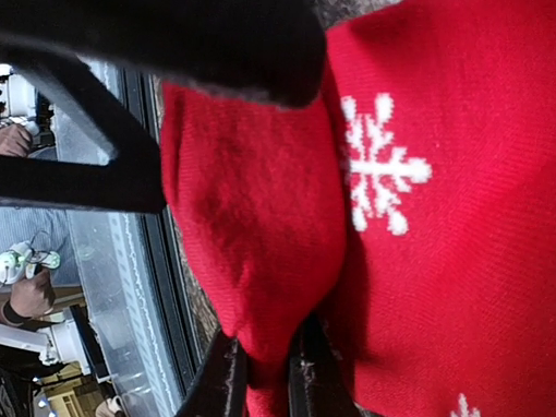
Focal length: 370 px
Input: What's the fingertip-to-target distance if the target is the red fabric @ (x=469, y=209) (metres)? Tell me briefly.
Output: That's about 0.050 m.
